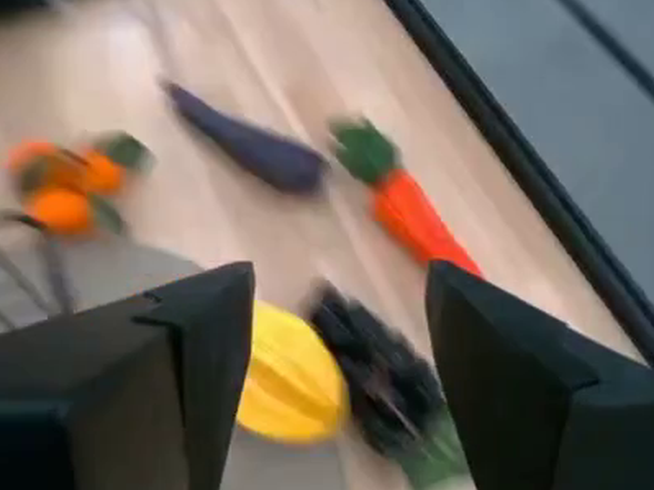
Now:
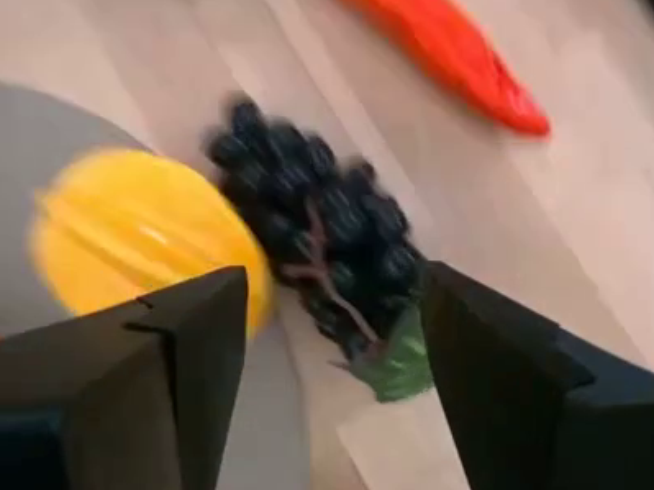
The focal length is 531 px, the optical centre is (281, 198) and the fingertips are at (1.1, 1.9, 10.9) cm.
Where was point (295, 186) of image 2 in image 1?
[365, 338]
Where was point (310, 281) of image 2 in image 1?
[372, 400]
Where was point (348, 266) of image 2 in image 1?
[401, 393]
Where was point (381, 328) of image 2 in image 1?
[421, 429]
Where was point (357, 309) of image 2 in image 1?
[405, 416]
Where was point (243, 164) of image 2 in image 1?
[329, 322]
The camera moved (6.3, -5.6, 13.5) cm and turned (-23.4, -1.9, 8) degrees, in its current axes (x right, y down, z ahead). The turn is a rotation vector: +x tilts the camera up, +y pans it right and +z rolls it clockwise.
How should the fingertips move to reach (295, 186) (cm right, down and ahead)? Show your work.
In image 1: (365, 338)
Lens distortion: small
Corrected for the turn = (365, 338) rotated by (23.4, 1.9, -8) degrees = (385, 104)
Shift in x = 385 − 295 = 90 px
Pixels from centre = 385 − 281 = 104 px
Depth = (focal length × move right − pixels from centre × move ahead) ÷ shift = (531 × 6.3 − 104 × 13.5) ÷ 90 = (3345.3 − 1404) ÷ 90 = 1941.3 ÷ 90 = 21.6 cm
Right of the camera = (x − centre x) × depth ÷ focal length = (295 − 281) × 21.6 ÷ 531 = 0.6 cm
Down from the camera = (y − centre y) × depth ÷ focal length = (186 − 198) × 21.6 ÷ 531 = -0.5 cm
From the fingertips = (right, down, depth) − fingertips = (0.6, -0.5, 21.6) − (1.1, 1.9, 10.9) = (-0.5, -2.4, 10.7) cm
Between the fingers? no
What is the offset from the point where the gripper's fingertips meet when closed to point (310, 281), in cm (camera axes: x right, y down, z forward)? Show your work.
In image 1: (372, 400)
Lens distortion: small
Corrected for the turn = (372, 400) rotated by (23.4, 1.9, -8) degrees = (395, 161)
Shift in y = 161 − 281 = -120 px
Pixels from centre = 161 − 198 = -37 px
Depth = (focal length × move down − pixels from centre × move ahead) ÷ shift = (531 × (-5.6) − (-37) × 13.5) ÷ (-120) = (-2973.6 − (-499.5)) ÷ (-120) = -2474.1 ÷ (-120) = 20.6 cm
Right of the camera = (x − centre x) × depth ÷ focal length = (310 − 281) × 20.6 ÷ 531 = 1.1 cm
Down from the camera = (y − centre y) × depth ÷ focal length = (281 − 198) × 20.6 ÷ 531 = 3.2 cm
From the fingertips = (right, down, depth) − fingertips = (1.1, 3.2, 20.6) − (1.1, 1.9, 10.9) = (0.0, 1.3, 9.7) cm
Between the fingers? no
